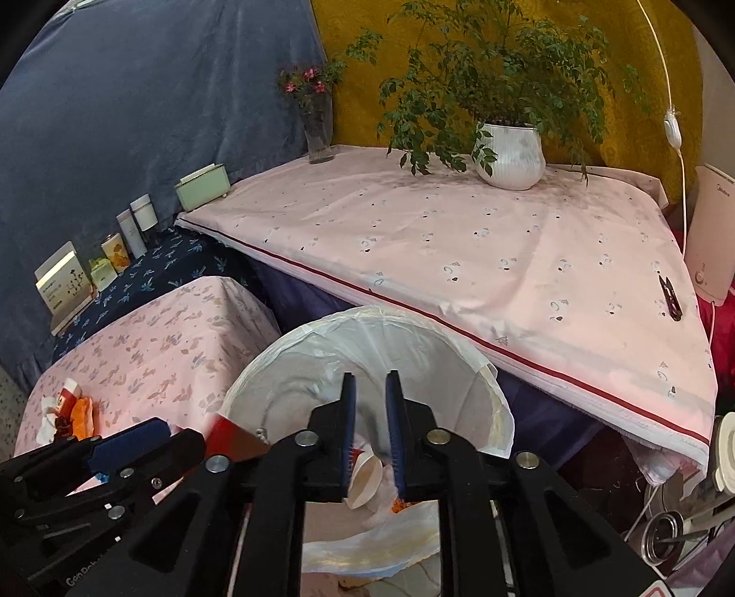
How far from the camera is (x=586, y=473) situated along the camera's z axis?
32.8cm

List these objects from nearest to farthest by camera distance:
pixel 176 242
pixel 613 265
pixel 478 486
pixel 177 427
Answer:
pixel 478 486 < pixel 177 427 < pixel 613 265 < pixel 176 242

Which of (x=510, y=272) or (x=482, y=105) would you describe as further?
(x=482, y=105)

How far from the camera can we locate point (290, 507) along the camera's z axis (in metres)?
0.05

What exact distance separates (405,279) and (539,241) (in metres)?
0.21

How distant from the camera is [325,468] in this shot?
6.9 cm

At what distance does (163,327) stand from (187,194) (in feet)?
2.04

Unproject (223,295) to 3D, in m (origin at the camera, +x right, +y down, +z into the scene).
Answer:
(-0.244, -0.006, 0.451)

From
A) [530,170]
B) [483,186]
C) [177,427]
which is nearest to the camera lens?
[177,427]

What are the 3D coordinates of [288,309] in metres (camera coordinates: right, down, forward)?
(-0.240, 0.032, 0.860)

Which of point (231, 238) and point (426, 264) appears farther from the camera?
point (231, 238)

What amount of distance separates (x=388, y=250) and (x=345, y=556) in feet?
1.08

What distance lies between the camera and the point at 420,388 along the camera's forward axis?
1.104 ft

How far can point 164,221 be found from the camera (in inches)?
35.11

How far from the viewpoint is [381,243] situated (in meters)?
0.39

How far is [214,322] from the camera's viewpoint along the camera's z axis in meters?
0.38

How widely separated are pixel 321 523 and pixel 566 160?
0.93m

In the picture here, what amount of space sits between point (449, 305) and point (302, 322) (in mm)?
644

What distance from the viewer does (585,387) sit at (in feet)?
0.59

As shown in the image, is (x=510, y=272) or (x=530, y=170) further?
(x=530, y=170)

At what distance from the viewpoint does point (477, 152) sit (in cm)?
49.0

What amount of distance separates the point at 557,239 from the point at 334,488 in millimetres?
420

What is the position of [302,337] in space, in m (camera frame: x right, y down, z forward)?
(-0.070, 0.041, 0.304)
